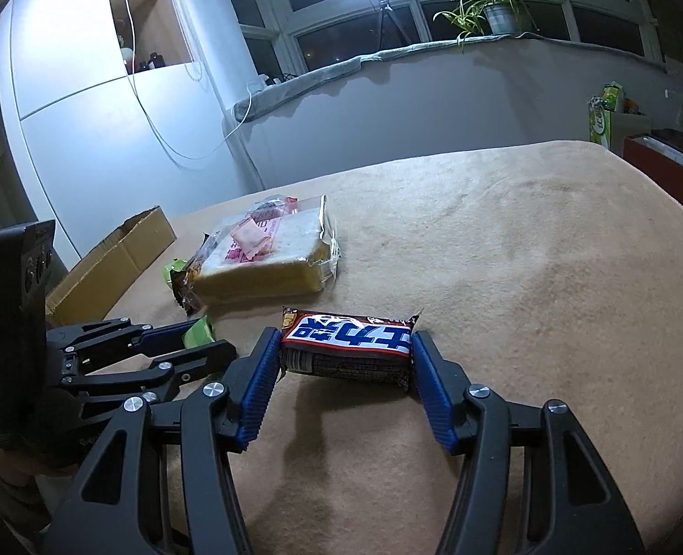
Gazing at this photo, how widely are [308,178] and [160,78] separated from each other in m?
0.554

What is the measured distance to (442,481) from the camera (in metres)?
0.079

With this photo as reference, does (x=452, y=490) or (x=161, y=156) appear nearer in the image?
(x=452, y=490)

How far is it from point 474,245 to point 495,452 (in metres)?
0.154

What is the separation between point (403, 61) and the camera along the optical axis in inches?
21.89

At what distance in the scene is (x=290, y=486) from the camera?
0.093 metres

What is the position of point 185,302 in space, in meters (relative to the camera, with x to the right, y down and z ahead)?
(-0.131, 0.022, 0.213)

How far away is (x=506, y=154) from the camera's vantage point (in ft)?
0.927

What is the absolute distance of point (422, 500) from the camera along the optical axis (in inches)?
2.99

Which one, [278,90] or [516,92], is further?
[278,90]

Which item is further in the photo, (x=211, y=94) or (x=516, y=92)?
(x=211, y=94)

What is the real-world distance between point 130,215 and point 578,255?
0.703m

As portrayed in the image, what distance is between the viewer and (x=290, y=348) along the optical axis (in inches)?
4.41

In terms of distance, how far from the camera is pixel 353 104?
66.4cm

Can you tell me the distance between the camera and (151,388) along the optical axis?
4.27 inches

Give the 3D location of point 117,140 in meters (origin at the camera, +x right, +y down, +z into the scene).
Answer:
(-0.490, -0.290, 0.417)

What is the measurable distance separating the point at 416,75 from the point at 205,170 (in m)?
0.629

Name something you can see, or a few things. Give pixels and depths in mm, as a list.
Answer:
- chocolate bar (346, 340): 113 mm
